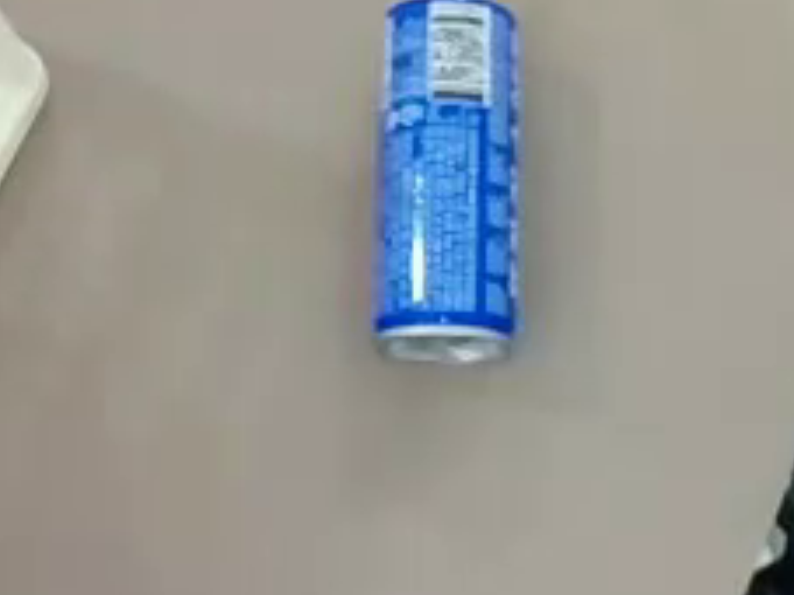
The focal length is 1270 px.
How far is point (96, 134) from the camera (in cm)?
48.9
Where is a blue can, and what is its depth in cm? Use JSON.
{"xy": [449, 190], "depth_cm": 41.7}
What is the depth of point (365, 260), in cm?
47.3
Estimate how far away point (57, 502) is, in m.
0.477
